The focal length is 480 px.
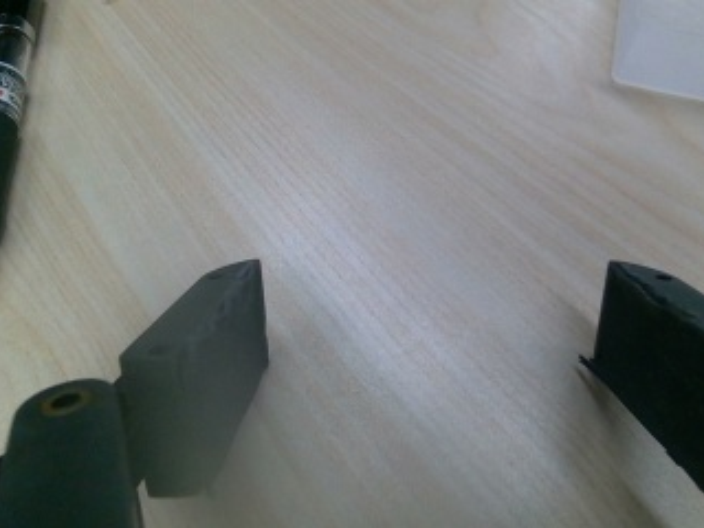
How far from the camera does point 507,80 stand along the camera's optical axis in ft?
0.474

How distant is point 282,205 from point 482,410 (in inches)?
2.77

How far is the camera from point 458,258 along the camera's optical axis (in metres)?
0.115

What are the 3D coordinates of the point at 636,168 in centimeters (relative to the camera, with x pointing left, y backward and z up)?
(-7.8, -12.5, 2.6)

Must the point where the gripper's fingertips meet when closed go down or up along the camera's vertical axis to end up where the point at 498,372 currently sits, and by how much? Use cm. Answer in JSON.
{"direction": "down", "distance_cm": 1.7}

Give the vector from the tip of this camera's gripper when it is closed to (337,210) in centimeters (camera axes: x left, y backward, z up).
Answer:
(2.2, -1.3, 2.0)

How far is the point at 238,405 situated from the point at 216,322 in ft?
0.053

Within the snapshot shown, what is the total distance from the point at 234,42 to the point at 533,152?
0.341 feet

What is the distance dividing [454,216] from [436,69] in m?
0.057

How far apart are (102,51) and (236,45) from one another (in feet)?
0.144

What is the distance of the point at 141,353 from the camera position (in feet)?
0.209

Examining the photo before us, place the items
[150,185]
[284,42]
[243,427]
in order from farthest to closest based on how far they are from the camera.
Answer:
1. [284,42]
2. [150,185]
3. [243,427]

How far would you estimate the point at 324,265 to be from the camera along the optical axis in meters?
0.117

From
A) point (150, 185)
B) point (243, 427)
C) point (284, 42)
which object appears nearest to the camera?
point (243, 427)

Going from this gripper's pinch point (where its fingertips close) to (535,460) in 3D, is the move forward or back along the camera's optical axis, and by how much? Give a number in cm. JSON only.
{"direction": "back", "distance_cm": 2.0}

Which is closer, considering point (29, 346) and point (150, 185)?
point (29, 346)

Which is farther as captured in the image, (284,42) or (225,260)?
(284,42)

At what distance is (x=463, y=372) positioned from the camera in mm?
101

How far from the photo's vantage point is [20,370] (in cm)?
10.9

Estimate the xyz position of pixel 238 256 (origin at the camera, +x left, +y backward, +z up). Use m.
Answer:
(0.027, -0.120, 0.002)

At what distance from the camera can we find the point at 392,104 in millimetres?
142

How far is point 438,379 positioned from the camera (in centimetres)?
10.1

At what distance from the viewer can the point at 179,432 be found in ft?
0.212

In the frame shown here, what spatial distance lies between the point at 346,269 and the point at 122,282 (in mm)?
53

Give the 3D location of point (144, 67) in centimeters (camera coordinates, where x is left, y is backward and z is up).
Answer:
(6.6, -15.8, 6.3)

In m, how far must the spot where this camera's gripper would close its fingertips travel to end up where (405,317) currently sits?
0.009

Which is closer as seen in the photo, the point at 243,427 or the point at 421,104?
the point at 243,427
